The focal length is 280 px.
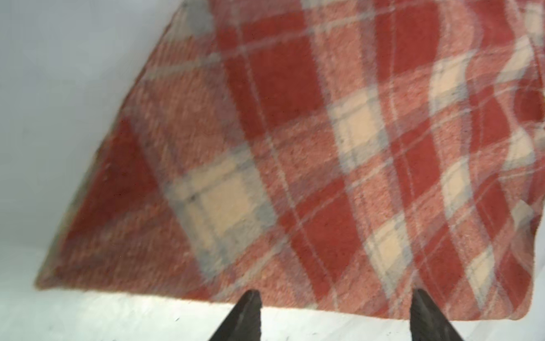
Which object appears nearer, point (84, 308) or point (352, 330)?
point (84, 308)

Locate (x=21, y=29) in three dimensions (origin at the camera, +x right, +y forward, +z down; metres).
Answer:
(-0.083, 0.107, -0.045)

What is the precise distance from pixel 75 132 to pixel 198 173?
0.153 ft

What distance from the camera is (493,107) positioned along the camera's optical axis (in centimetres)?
22.2

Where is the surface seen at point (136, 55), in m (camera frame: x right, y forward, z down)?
(-0.054, 0.121, -0.044)

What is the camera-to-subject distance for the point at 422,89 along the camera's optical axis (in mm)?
182

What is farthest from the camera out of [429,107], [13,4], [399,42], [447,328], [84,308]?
[429,107]

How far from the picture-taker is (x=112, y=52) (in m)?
0.12

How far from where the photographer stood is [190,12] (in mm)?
124

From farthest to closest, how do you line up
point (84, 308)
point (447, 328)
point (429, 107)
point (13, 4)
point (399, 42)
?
point (429, 107) > point (399, 42) > point (84, 308) > point (13, 4) > point (447, 328)

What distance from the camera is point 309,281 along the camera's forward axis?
166mm

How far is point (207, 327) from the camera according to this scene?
0.519 feet

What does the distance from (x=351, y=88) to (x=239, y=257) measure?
0.360 feet

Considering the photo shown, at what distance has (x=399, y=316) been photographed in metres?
0.21

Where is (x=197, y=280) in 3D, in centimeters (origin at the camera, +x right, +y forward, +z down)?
(-3.2, 14.3, 4.7)

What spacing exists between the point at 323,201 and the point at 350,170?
2.6 centimetres

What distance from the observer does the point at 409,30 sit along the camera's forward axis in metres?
0.16

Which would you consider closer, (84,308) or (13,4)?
(13,4)

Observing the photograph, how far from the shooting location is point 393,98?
0.574 feet

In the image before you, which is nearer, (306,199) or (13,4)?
(13,4)

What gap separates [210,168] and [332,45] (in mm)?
92

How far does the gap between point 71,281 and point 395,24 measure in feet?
0.65

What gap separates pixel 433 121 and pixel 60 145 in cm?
21.7
